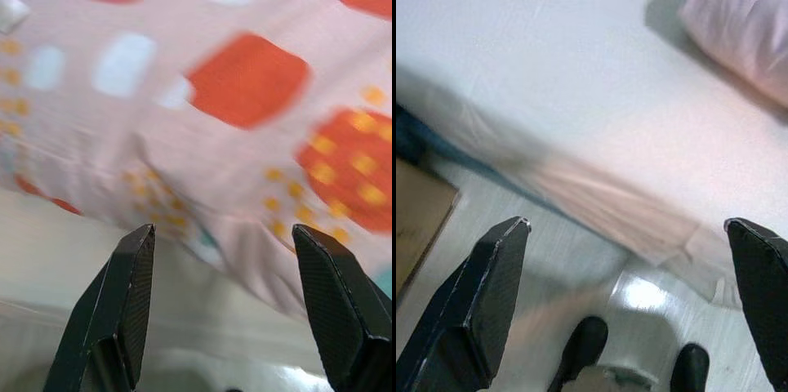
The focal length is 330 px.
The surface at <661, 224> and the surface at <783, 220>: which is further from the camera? the surface at <661, 224>
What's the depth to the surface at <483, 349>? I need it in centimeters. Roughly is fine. 7 centimeters
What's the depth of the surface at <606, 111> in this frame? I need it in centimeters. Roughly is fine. 30 centimeters
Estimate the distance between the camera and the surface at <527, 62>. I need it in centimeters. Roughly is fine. 30 centimeters
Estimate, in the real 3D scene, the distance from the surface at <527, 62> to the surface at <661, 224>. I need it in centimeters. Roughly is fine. 20 centimeters
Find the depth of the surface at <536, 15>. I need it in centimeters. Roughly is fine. 31 centimeters
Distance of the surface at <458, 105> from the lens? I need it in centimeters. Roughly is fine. 33 centimeters
